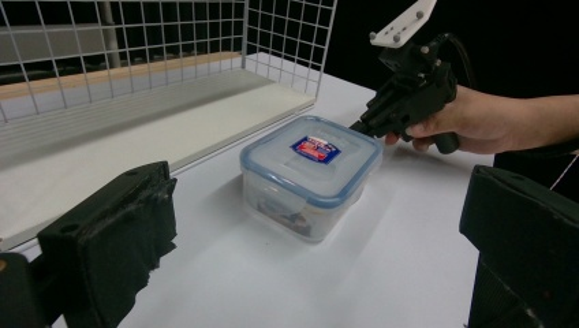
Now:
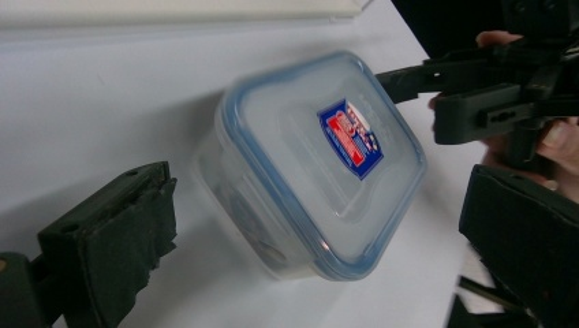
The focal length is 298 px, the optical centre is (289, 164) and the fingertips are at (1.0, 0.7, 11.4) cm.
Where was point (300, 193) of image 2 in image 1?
[288, 175]
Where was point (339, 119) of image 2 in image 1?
[304, 144]
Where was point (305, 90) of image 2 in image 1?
[279, 139]
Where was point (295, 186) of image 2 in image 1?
[283, 176]
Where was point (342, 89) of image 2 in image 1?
[304, 132]
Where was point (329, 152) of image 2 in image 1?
[302, 158]
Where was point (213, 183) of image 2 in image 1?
[256, 205]
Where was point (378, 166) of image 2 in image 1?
[338, 156]
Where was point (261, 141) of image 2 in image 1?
[260, 165]
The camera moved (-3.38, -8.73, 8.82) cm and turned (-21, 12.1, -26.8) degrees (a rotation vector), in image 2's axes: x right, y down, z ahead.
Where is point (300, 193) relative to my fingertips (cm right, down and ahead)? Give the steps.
In image 1: (288, 175)
Lens distortion: small
With the camera's turn undone = (288, 175) rotated by (21, -12.1, 26.8) degrees = (245, 47)
Shift in y = 47 - 193 = -146 px
Pixels from centre = 47 - 164 = -117 px
Depth = (focal length · move down - pixels from centre · move ahead) / shift = (298 · (-8.73) - (-117) · 8.82) / (-146) = (-2601.54 - (-1031.94)) / (-146) = -1569.6 / (-146) = 10.8 cm
Right of the camera = (x - centre x) · depth / focal length = (300 - 289) · 10.8 / 298 = 0.4 cm
Down from the camera = (y - centre y) · depth / focal length = (193 - 164) · 10.8 / 298 = 1.1 cm
From the fingertips = (right, down, depth) - fingertips = (0.4, 1.1, 10.8) - (1.0, 0.7, 11.4) = (-0.6, 0.4, -0.6) cm
Would closing now pinch that exact spot? yes
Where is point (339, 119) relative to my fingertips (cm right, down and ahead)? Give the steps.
In image 1: (304, 144)
Lens distortion: small
With the camera's turn undone = (304, 144) rotated by (21, -12.1, 26.8) degrees = (276, 24)
Shift in y = 24 - 119 = -95 px
Pixels from centre = 24 - 164 = -140 px
Depth = (focal length · move down - pixels from centre · move ahead) / shift = (298 · (-8.73) - (-140) · 8.82) / (-95) = (-2601.54 - (-1234.8)) / (-95) = -1366.74 / (-95) = 14.4 cm
Right of the camera = (x - centre x) · depth / focal length = (339 - 289) · 14.4 / 298 = 2.4 cm
Down from the camera = (y - centre y) · depth / focal length = (119 - 164) · 14.4 / 298 = -2.2 cm
From the fingertips = (right, down, depth) - fingertips = (2.4, -2.2, 14.4) - (1.0, 0.7, 11.4) = (1.4, -2.9, 3.0) cm
Would closing now pinch that exact spot? no
